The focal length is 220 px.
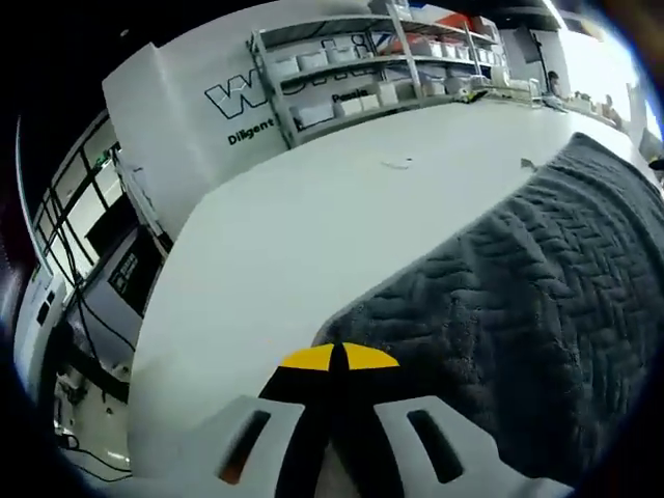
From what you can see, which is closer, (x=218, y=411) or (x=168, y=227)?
(x=218, y=411)

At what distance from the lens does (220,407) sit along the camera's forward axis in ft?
0.347

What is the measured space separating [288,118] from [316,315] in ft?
6.241

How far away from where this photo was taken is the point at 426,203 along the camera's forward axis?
21.5cm

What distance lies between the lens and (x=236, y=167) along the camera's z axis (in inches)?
83.39

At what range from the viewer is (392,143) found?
439 mm

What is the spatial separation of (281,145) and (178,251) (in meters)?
2.217

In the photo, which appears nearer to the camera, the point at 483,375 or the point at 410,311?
the point at 483,375

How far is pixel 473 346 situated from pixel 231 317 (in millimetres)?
184

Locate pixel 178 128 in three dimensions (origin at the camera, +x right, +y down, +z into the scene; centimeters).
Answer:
(-159.4, -121.6, 155.2)

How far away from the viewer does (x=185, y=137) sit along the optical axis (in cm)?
163.4

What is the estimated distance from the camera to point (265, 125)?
2.043 m

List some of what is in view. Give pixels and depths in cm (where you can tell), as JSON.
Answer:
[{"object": "towel", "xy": [509, 312], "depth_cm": 8.6}, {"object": "metal shelf", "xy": [362, 63]}]

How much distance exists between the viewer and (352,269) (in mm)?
176

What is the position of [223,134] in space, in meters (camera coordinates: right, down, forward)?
(-1.197, -1.209, 1.891)

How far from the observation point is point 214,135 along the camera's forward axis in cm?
184.1

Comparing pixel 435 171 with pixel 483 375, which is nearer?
pixel 483 375

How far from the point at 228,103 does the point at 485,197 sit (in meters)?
2.519
